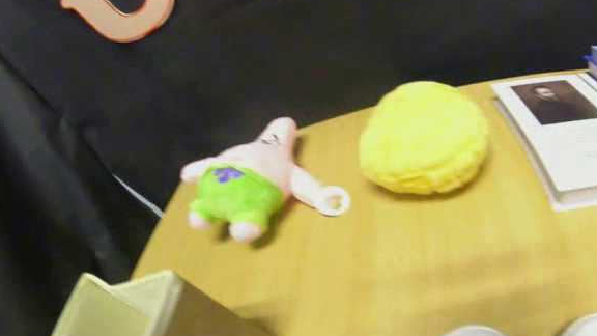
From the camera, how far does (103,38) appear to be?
73.1 cm

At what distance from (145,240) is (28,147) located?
1.752 ft

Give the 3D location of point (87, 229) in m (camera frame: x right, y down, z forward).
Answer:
(-0.633, 0.176, 0.867)

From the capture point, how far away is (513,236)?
0.292m

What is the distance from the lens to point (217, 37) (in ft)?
2.280

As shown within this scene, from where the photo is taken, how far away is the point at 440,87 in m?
0.379

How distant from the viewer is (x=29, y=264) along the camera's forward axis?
26.20 inches

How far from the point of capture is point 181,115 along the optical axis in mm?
870

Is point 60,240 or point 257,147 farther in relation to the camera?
point 60,240

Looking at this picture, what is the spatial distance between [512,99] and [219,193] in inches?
17.74

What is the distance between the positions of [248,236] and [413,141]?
0.247 m

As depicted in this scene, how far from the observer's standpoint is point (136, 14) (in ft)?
2.253

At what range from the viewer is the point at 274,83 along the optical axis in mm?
749

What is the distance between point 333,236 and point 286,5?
519 millimetres

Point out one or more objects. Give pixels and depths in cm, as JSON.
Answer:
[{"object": "tabletop", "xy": [377, 288], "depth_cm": 32.9}, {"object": "white book", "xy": [580, 138], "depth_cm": 30.5}, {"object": "plush", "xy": [248, 181], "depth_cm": 45.6}, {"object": "yellow ball", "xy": [425, 138], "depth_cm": 33.8}]

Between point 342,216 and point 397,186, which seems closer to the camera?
point 397,186

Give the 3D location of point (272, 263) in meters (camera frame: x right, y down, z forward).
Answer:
(-0.034, 0.144, 0.437)

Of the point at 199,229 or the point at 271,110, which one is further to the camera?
the point at 271,110
